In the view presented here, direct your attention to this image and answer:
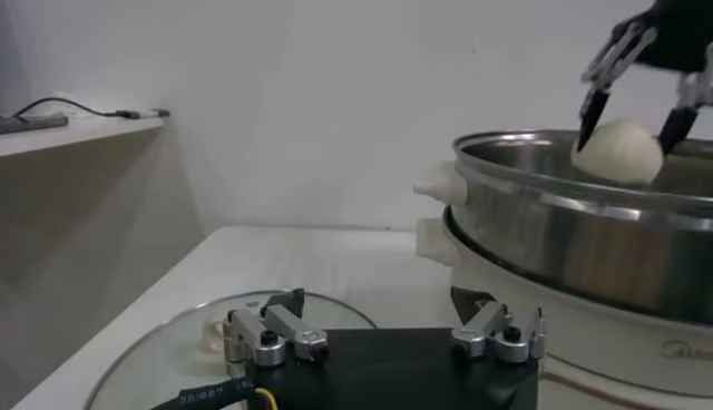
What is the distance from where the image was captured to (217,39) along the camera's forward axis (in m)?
0.633

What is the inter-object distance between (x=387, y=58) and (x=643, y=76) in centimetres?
42.0

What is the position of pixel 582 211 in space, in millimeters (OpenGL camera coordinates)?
(133, -2, -217)

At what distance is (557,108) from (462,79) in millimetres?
169

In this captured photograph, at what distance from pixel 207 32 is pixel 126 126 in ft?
0.693

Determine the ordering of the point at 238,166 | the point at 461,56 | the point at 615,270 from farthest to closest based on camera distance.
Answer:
the point at 238,166, the point at 461,56, the point at 615,270

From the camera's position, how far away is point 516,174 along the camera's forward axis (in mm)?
243

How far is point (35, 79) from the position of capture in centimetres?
68.1

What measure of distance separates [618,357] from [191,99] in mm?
711

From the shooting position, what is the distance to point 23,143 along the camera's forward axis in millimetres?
430

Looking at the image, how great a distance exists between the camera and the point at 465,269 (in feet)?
1.019

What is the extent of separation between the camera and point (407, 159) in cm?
67.1

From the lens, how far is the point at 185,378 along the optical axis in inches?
14.01

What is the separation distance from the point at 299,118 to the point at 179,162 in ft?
0.835

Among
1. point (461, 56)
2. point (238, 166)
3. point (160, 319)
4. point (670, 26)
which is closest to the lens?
point (670, 26)

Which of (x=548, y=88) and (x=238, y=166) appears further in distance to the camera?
(x=238, y=166)

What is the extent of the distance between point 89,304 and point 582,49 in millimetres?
1117

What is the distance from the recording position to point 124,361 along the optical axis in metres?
0.373

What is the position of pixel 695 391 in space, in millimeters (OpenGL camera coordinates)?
(206, -112, -223)

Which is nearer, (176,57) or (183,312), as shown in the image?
(183,312)

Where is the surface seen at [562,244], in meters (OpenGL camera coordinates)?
(0.129, -0.023, -0.231)

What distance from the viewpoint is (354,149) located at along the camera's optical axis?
2.208 feet

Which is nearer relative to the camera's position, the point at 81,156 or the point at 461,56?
the point at 461,56
